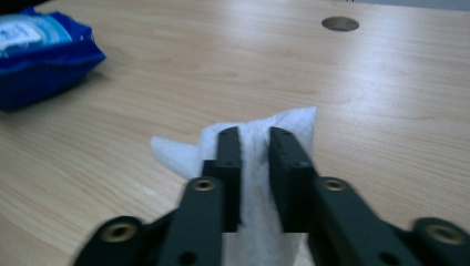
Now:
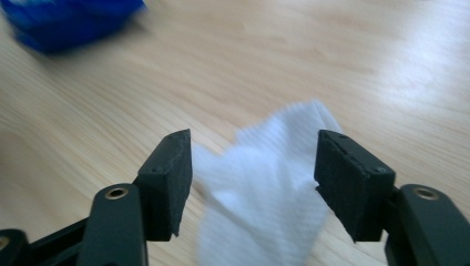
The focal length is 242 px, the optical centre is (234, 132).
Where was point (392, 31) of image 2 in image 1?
[326, 58]
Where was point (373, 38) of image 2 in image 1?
[311, 65]
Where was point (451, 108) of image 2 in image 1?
[381, 114]
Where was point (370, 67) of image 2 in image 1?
[312, 88]
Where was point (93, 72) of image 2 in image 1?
[55, 122]
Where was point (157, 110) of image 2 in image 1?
[123, 149]
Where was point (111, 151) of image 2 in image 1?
[78, 195]
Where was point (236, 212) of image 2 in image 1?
hidden
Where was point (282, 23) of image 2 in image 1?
[233, 60]
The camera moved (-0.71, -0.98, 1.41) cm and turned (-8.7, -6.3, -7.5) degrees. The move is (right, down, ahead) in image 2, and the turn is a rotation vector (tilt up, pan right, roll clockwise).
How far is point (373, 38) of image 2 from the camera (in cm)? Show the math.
Match in image 1: (311, 65)
Lens distortion: small
Corrected for the turn = (311, 65) rotated by (8.7, 6.3, 7.5) degrees = (358, 33)
Shift in x = 358 - 373 = -15 px
Pixels from centre = 358 - 234 = 124 px
Depth = (focal length * move right - pixels from centre * move ahead) / shift = (242 * (-0.71) - 124 * 1.41) / (-15) = (-171.82 - 174.84) / (-15) = -346.66 / (-15) = 23.1 cm
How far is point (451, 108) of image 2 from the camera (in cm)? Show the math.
Match in image 1: (381, 114)
Lens distortion: small
Corrected for the turn = (381, 114) rotated by (8.7, 6.3, 7.5) degrees = (427, 97)
Shift in x = 427 - 451 = -24 px
Pixels from centre = 427 - 234 = 193 px
Depth = (focal length * move right - pixels from centre * move ahead) / shift = (242 * (-0.71) - 193 * 1.41) / (-24) = (-171.82 - 272.13) / (-24) = -443.95 / (-24) = 18.5 cm
